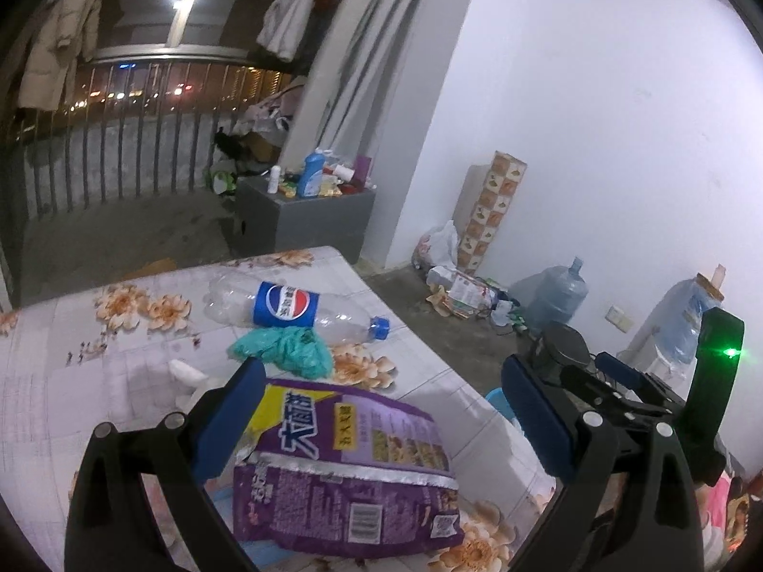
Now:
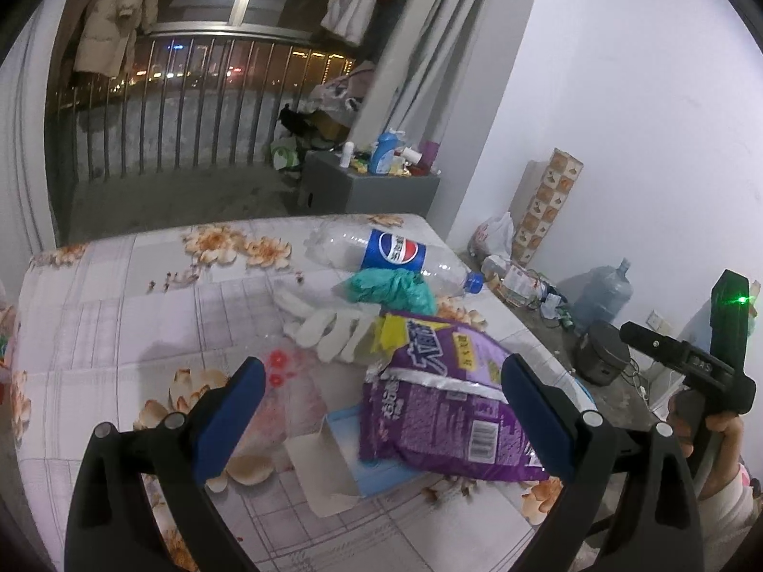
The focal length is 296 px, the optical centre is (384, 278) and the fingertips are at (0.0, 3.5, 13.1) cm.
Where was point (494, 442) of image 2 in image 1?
[378, 523]
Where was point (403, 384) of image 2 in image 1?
[271, 469]
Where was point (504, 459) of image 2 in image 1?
[393, 539]
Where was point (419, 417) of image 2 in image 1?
[291, 501]
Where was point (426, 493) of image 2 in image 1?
[317, 563]
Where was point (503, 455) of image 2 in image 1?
[391, 535]
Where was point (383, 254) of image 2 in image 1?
[271, 311]
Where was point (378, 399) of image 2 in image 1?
[247, 484]
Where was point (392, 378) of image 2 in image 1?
[260, 462]
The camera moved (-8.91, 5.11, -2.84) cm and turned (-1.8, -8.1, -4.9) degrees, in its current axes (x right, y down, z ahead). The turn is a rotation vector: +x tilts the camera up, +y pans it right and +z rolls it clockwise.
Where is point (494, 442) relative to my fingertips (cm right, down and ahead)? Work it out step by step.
Match in image 1: (378, 523)
Lens distortion: too large to triangulate
Depth ≈ 21.2 cm
Right of the camera ≈ 9.4 cm
Down from the camera ≈ 14.1 cm
Offset = (right, down, depth) - fingertips = (9.4, 14.1, 21.2) - (0.0, 3.5, 13.1) = (9.4, 10.6, 8.1) cm
Between the fingers? no
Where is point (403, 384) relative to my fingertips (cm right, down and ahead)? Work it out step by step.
Match in image 1: (271, 469)
Lens distortion: too large to triangulate
Depth ≈ 22.8 cm
Right of the camera ≈ 1.5 cm
Down from the camera ≈ 8.6 cm
Offset = (right, down, depth) - fingertips = (1.5, 8.6, 22.8) - (0.0, 3.5, 13.1) = (1.5, 5.1, 9.7) cm
Between the fingers? no
